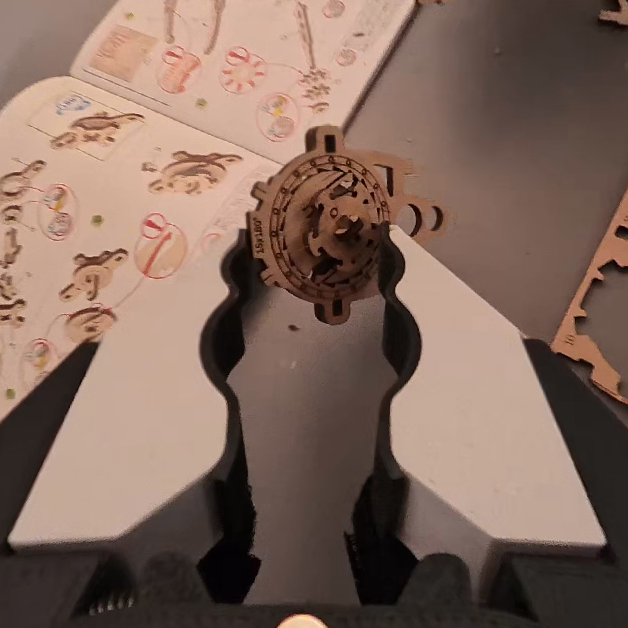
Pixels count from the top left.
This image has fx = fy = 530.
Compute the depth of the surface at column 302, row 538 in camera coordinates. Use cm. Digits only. 18.4
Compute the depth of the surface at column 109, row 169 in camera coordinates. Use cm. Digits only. 21.7
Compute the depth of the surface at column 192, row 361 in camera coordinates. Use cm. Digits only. 9.0
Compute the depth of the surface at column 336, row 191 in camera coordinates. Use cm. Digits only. 14.0
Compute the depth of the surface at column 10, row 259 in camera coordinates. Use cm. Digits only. 22.3
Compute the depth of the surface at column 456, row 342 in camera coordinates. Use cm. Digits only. 9.3
